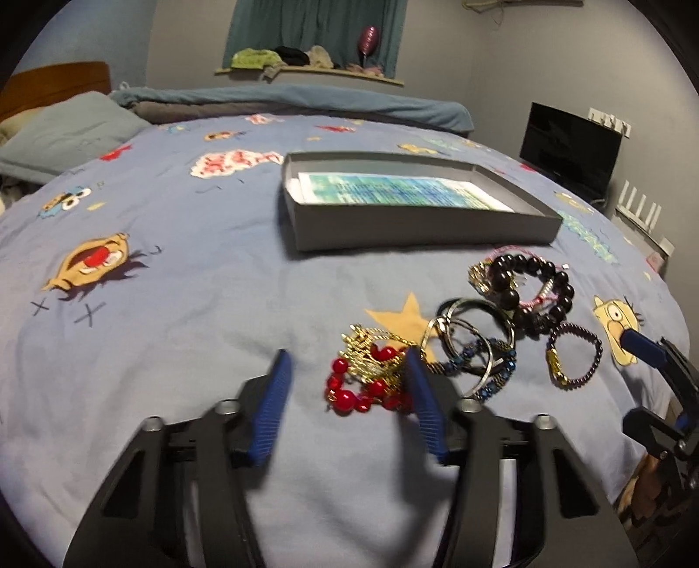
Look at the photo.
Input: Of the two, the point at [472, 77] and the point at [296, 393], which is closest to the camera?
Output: The point at [296, 393] is closest.
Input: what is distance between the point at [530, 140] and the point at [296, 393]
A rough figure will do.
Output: Best guess: 199 cm.
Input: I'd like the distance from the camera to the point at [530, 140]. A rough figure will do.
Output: I'd say 129 cm.
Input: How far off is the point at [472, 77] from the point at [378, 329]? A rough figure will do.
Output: roughly 286 cm
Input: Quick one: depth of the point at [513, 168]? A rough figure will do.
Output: Roughly 67 cm from the viewpoint.
